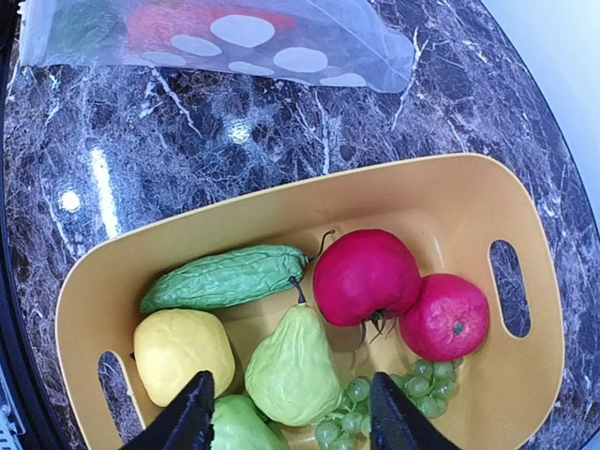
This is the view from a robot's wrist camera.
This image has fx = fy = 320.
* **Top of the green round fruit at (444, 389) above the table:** 3.7 centimetres
